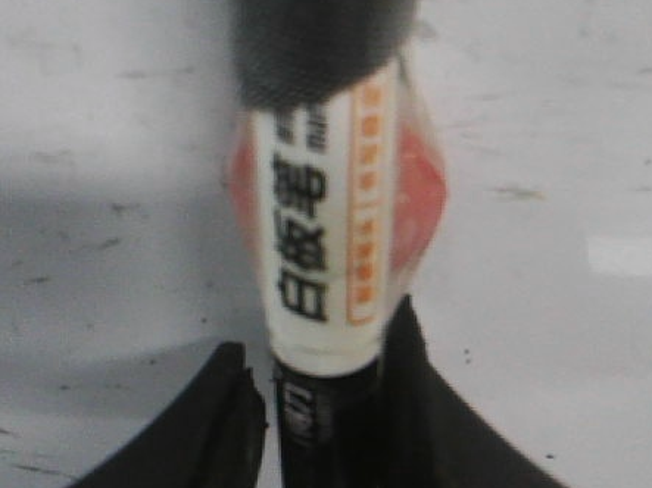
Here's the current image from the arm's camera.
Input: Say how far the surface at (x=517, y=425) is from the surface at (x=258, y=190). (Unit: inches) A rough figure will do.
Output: That's roughly 3in.
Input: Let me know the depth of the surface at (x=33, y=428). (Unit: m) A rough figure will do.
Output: Close to 0.15m.
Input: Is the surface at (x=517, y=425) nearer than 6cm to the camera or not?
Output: No.
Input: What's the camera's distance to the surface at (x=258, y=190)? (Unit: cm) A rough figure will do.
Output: 9cm.
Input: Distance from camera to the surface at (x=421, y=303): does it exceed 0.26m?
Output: No.
